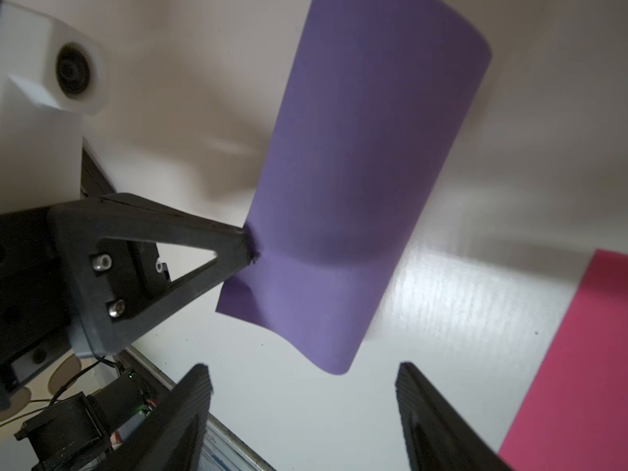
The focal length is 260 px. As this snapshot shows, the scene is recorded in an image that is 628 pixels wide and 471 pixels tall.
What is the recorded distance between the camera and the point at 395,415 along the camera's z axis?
17.2 centimetres

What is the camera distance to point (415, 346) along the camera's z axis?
15.0 cm

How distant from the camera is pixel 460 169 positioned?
0.114 metres

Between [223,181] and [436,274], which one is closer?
[436,274]

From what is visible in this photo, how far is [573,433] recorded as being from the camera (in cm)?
12.4

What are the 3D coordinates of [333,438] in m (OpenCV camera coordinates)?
(0.015, 0.149, 0.212)

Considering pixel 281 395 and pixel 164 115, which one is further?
pixel 281 395

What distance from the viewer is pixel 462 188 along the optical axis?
116mm

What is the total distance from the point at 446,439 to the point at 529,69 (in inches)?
4.43

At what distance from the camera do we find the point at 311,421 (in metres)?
0.220

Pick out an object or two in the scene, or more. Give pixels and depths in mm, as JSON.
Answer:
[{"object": "purple paper", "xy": [366, 163], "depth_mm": 115}]

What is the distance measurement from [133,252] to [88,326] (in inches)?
1.42

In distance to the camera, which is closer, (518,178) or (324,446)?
(518,178)

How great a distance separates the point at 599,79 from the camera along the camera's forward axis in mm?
87

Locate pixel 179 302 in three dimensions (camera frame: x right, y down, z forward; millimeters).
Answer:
(-68, 31, 130)

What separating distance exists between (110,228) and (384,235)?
0.125 metres

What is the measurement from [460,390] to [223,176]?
0.189m

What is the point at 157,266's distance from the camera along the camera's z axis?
0.466ft
